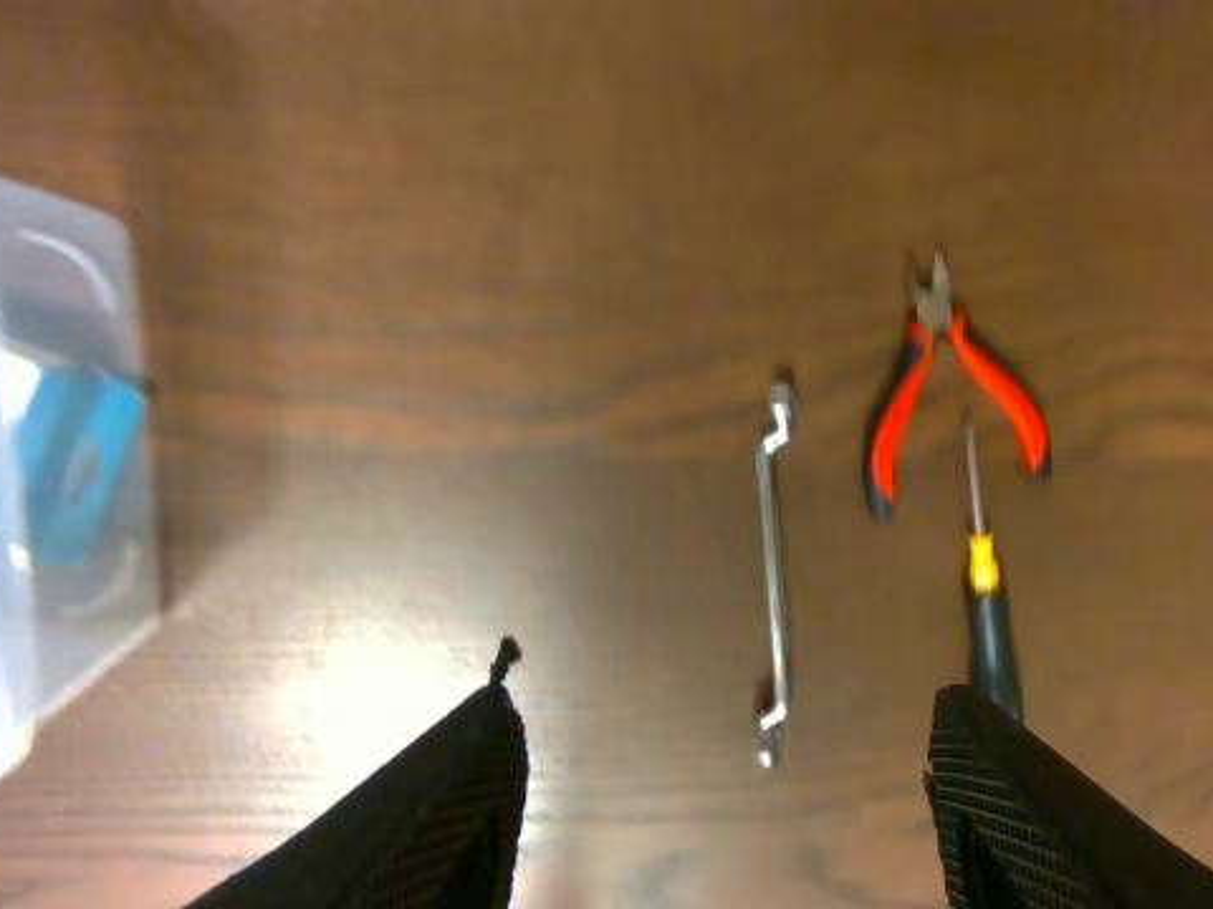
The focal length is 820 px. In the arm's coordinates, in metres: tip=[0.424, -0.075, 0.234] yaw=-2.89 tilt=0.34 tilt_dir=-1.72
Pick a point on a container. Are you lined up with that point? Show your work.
Container: pixel (64, 607)
Spot straight below the gripper: (643, 466)
Gap right in the picture ≈ -0.228 m
Gap up in the picture ≈ -0.055 m
Picture right, in the arm's axes = (cos(yaw), sin(yaw)) = (cos(-2.89), sin(-2.89)) = (-0.969, -0.249)
Picture up, in the arm's axes = (-sin(yaw), cos(yaw)) = (0.249, -0.969)
Move = gap right * picture right + gap up * picture up = -0.228 * (-0.969, -0.249) + (-0.055) * (0.249, -0.969) = (0.207, 0.110) m
Goal = tip + move = (0.424, -0.075) + (0.207, 0.110) = (0.631, 0.035) m
Length of the move = sqrt(0.207^2 + 0.110^2) = 0.234 m
Lined up (within 0.02 m)? 0.234 >= 0.02, so no
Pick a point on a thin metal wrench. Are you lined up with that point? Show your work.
Thin metal wrench: pixel (784, 395)
Spot straight below the gripper: (643, 466)
Gap right in the picture ≈ 0.058 m
Gap up in the picture ≈ 0.029 m
Picture right, in the arm's axes = (cos(yaw), sin(yaw)) = (cos(-2.89), sin(-2.89)) = (-0.969, -0.249)
Picture up, in the arm's axes = (-sin(yaw), cos(yaw)) = (0.249, -0.969)
Move = gap right * picture right + gap up * picture up = 0.058 * (-0.969, -0.249) + 0.029 * (0.249, -0.969) = (-0.049, -0.043) m
Goal = tip + move = (0.424, -0.075) + (-0.049, -0.043) = (0.375, -0.118) m
Length of the move = sqrt((-0.049)^2 + (-0.043)^2) = 0.065 m
Lined up (within 0.02 m)? 0.065 >= 0.02, so no
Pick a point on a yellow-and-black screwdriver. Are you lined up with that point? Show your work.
Yellow-and-black screwdriver: pixel (986, 576)
Spot straight below the gripper: (643, 466)
Gap right in the picture ≈ 0.145 m
Gap up in the picture ≈ -0.048 m
Picture right, in the arm's axes = (cos(yaw), sin(yaw)) = (cos(-2.89), sin(-2.89)) = (-0.969, -0.249)
Picture up, in the arm's axes = (-sin(yaw), cos(yaw)) = (0.249, -0.969)
Move = gap right * picture right + gap up * picture up = 0.145 * (-0.969, -0.249) + (-0.048) * (0.249, -0.969) = (-0.152, 0.010) m
Goal = tip + move = (0.424, -0.075) + (-0.152, 0.010) = (0.272, -0.065) m
Length of the move = sqrt((-0.152)^2 + 0.010^2) = 0.152 m
Lined up (within 0.02 m)? 0.152 >= 0.02, so no
